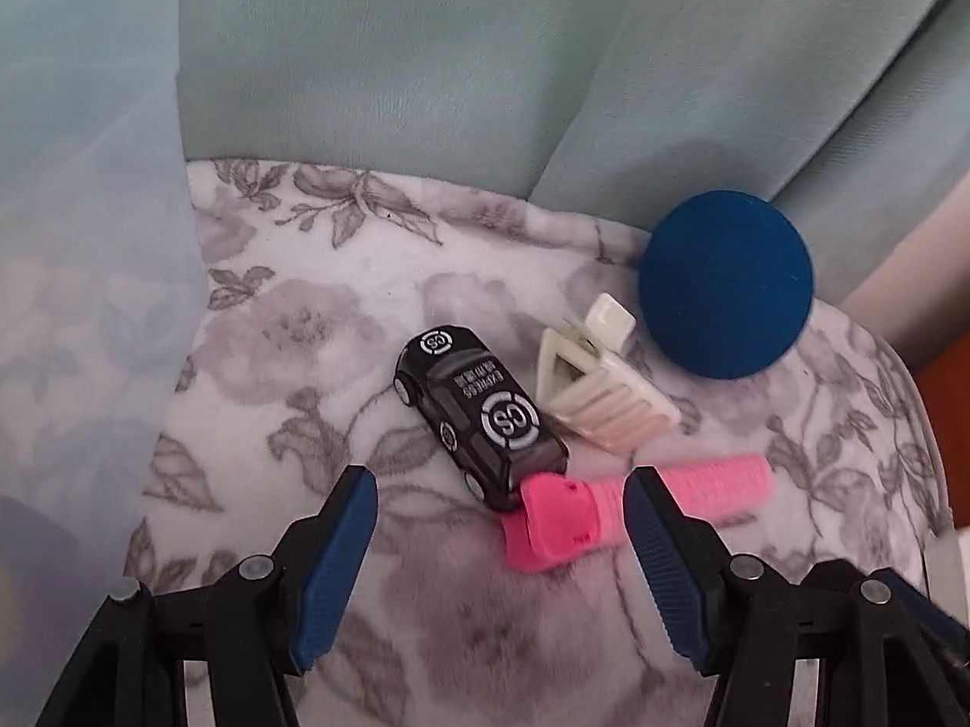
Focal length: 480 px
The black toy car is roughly 3 cm across.
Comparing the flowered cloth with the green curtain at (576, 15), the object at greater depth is the green curtain.
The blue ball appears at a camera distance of 17 cm.
